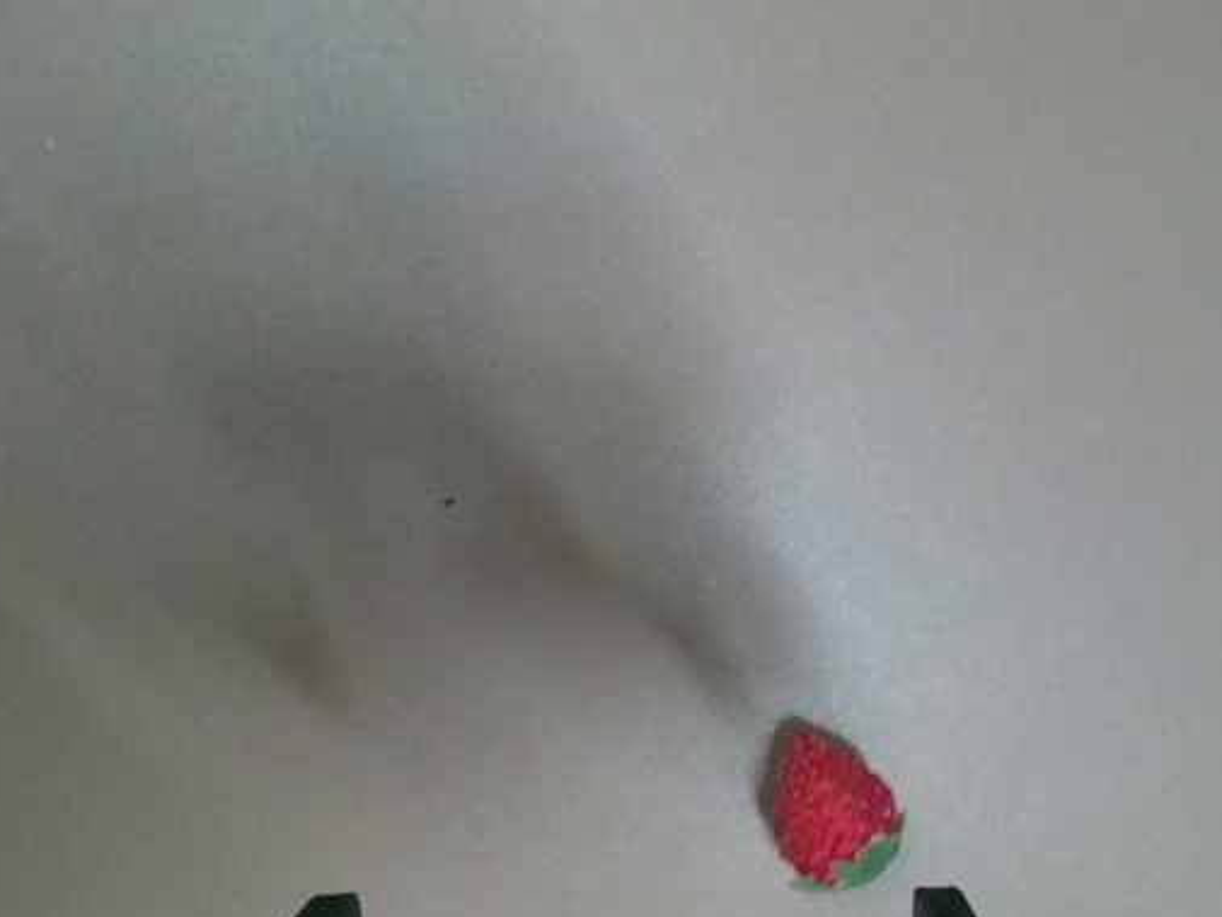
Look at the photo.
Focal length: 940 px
Input: will need to grip the red strawberry, how wide is it
Output: 3.0 cm.
Input: Report the depth value at the red strawberry.
Output: 21.5 cm.
